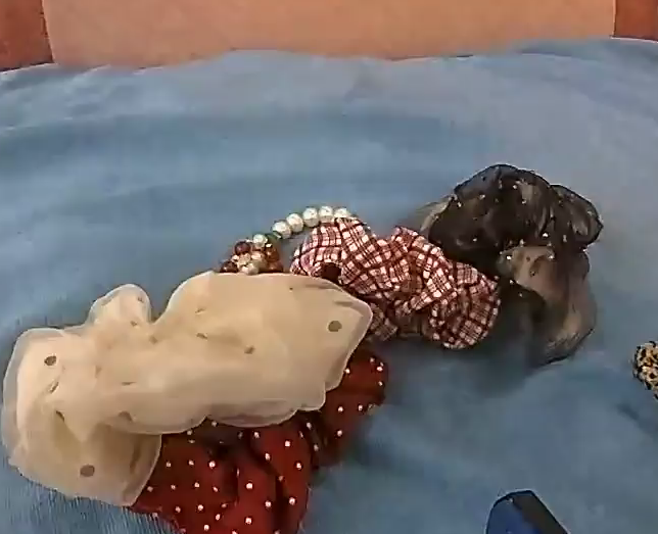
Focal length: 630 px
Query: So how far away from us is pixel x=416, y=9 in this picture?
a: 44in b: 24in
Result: b
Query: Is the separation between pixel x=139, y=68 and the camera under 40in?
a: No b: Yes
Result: b
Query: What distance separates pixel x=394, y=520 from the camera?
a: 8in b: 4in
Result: a
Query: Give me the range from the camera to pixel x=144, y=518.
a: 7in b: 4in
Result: a
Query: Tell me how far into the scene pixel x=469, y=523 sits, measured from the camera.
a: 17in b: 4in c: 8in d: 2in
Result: c
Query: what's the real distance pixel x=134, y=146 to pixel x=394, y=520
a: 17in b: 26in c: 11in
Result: c
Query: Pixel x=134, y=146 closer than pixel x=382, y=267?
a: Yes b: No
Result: b
